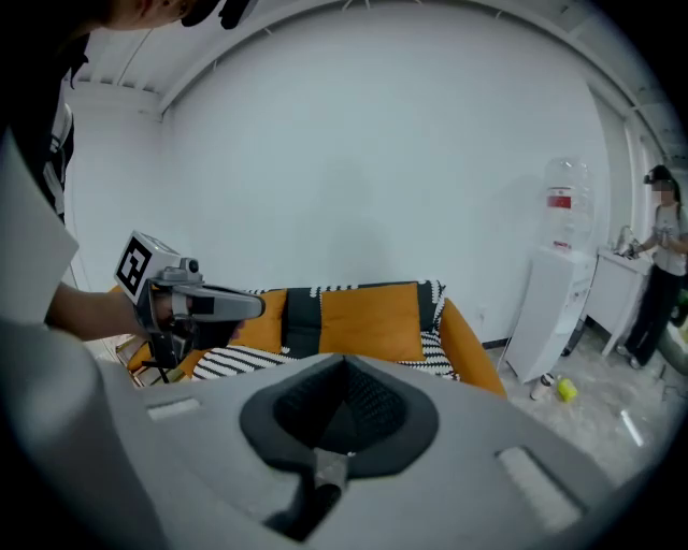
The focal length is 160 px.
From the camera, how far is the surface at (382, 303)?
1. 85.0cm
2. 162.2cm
1
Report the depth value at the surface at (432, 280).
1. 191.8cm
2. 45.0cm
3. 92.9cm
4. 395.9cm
3
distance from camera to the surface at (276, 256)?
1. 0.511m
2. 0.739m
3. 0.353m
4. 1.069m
4
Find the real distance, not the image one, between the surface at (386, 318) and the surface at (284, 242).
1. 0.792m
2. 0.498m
1
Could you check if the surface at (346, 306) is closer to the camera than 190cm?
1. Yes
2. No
1
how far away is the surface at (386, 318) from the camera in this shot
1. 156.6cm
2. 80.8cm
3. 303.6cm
2
